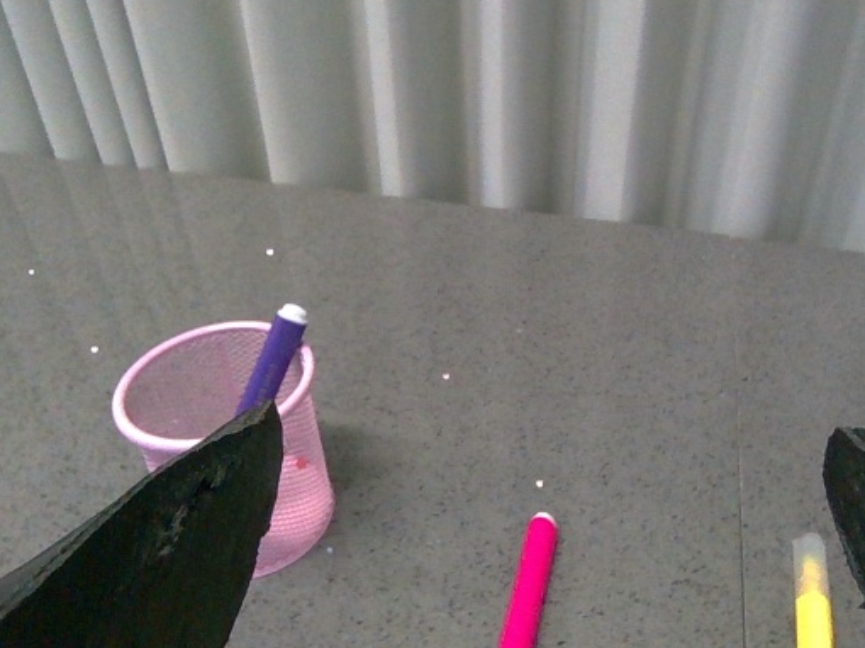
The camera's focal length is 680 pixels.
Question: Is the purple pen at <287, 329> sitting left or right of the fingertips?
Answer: left

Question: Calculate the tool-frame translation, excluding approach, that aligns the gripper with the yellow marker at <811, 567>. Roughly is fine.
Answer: right by 143 mm, then down by 211 mm

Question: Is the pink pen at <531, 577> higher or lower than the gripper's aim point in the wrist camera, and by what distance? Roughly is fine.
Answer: down by 210 mm

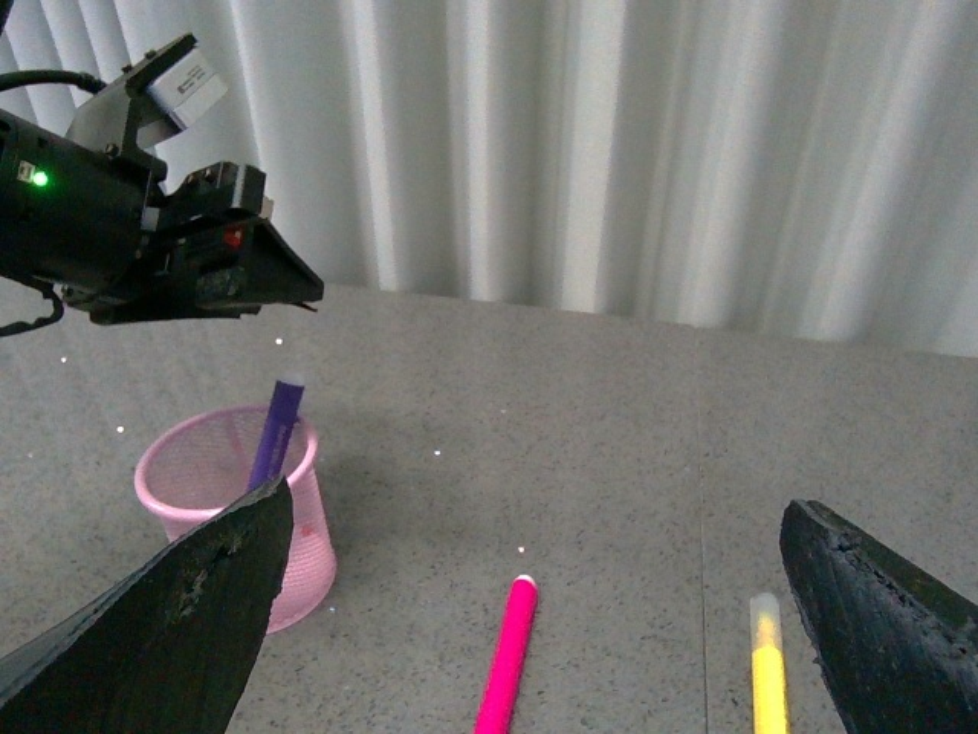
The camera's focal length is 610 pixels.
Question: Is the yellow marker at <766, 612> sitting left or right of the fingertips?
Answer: right

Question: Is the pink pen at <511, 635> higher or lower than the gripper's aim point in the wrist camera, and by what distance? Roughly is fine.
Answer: down by 211 mm

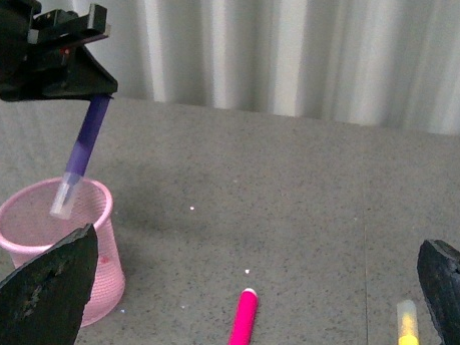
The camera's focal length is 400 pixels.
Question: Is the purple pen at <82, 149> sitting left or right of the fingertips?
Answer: left

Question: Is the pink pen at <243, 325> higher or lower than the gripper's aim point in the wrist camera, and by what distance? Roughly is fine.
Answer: down by 211 mm

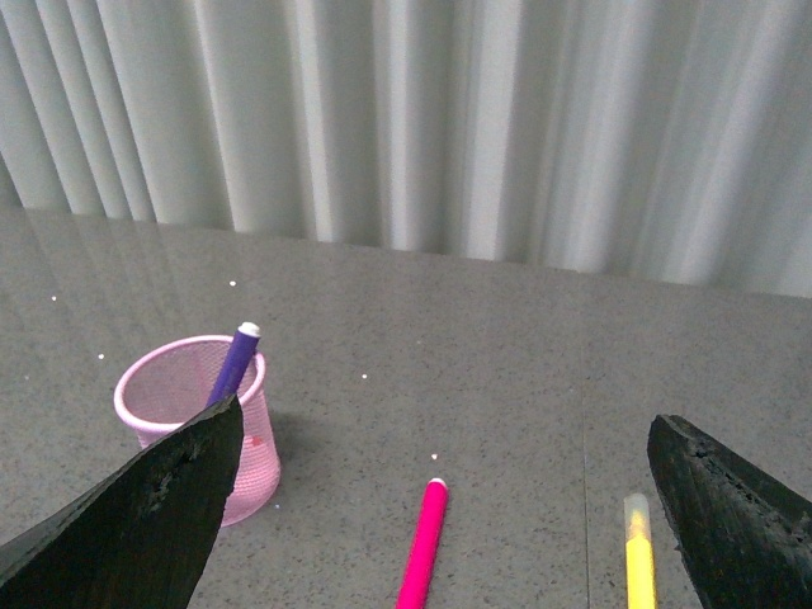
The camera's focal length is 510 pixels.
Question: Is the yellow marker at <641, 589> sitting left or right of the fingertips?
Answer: right

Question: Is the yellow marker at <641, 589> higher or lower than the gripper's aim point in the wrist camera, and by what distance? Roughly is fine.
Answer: down by 210 mm

